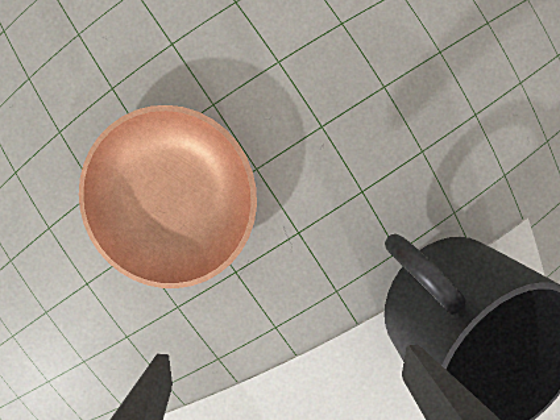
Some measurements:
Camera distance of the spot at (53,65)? 20.3 cm
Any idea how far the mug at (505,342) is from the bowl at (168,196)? 22.9 cm
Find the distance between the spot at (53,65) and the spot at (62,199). 8.5 cm
